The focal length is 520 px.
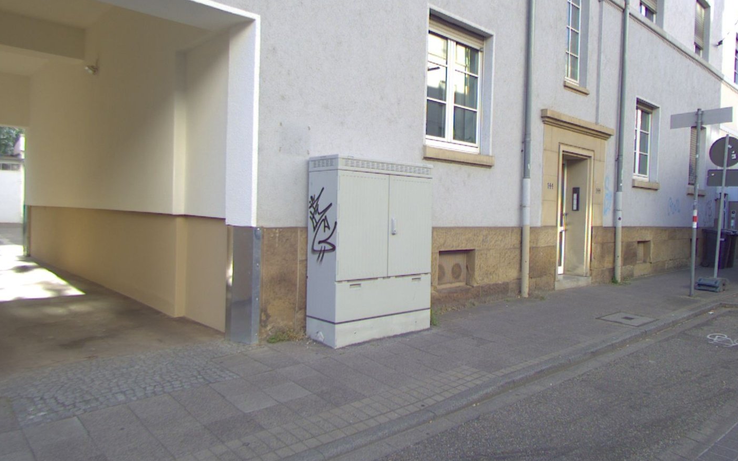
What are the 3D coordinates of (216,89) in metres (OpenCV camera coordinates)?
(-1.64, -1.46, 5.64)

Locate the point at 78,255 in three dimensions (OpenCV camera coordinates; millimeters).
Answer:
(-5254, 436, 9658)

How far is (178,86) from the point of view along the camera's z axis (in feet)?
20.4

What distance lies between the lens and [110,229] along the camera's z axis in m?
8.33

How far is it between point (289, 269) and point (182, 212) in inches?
71.9

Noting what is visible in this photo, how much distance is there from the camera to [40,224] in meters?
12.1

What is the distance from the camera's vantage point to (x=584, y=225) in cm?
998

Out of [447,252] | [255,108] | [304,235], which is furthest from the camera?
[447,252]

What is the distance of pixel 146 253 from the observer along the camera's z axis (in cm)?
715

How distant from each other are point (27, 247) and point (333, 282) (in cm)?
1098

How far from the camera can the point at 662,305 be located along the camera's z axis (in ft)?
26.2

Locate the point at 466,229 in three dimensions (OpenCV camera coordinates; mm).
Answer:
(1368, -14, 7291)

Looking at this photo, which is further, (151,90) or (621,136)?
(621,136)

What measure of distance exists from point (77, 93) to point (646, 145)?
12.3 meters

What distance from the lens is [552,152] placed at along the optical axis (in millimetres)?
8827

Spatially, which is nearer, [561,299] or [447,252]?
[447,252]

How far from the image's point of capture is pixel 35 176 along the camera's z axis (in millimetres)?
12080

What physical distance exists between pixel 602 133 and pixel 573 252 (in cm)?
229

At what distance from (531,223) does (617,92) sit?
419 centimetres

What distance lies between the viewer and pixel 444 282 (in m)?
7.29

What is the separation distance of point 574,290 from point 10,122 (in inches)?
504

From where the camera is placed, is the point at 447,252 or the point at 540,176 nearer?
the point at 447,252

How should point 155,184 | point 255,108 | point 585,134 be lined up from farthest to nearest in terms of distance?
point 585,134 > point 155,184 > point 255,108
